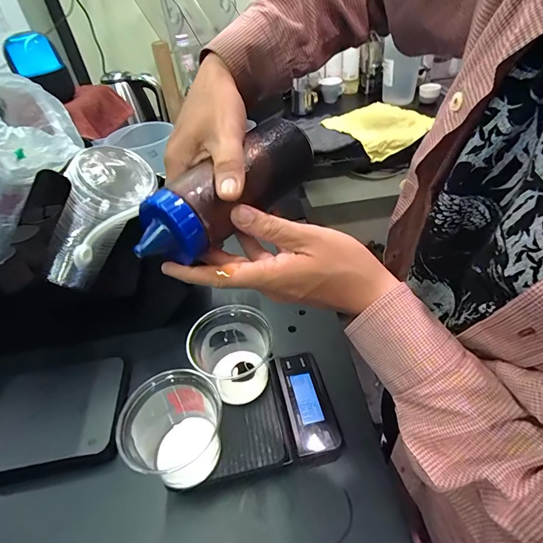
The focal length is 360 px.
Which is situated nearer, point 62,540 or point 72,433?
point 62,540

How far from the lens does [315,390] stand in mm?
467

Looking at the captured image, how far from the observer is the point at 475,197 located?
0.847 ft

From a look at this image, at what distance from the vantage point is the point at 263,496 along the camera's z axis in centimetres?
40.2

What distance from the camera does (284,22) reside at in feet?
1.01

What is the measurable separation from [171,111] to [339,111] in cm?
63.0

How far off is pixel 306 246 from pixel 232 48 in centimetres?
18.8

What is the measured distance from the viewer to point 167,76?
910 millimetres

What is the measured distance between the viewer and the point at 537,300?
0.590 ft

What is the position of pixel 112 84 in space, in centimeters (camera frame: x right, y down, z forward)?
(-42.4, -50.2, 90.8)

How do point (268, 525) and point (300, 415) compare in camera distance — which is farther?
point (300, 415)

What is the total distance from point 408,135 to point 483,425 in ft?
3.20

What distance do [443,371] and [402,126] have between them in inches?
40.31

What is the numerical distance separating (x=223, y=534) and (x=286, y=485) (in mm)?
77

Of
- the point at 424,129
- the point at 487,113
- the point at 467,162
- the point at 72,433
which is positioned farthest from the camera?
the point at 424,129

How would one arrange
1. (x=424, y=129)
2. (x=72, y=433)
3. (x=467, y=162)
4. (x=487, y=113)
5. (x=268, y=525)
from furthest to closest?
1. (x=424, y=129)
2. (x=72, y=433)
3. (x=268, y=525)
4. (x=467, y=162)
5. (x=487, y=113)

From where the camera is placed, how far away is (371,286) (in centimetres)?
26.9

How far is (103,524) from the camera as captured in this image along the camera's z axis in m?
0.40

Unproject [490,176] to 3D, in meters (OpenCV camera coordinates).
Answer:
(0.149, -0.066, 0.240)

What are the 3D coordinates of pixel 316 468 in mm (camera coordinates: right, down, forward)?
(49, 214, 413)

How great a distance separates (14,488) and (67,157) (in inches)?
15.16

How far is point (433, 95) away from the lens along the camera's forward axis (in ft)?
3.90
